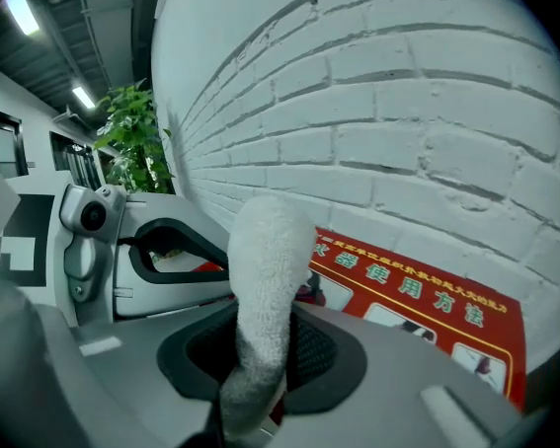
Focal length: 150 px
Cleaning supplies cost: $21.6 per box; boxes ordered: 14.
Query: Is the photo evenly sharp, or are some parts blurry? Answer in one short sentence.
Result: Some parts are blurry, such as the grey surface close to the camera at the lower left.
Query: Give me the direct distance from the white cloth at (267,267) to the point at (308,187). Answer in mm. Return JSON.
Result: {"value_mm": 237}
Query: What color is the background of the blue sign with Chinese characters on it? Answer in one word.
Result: Red
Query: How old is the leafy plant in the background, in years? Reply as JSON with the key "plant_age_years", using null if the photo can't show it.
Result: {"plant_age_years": null}
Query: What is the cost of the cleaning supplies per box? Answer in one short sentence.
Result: The cleaning supplies cost $21.6 per box.
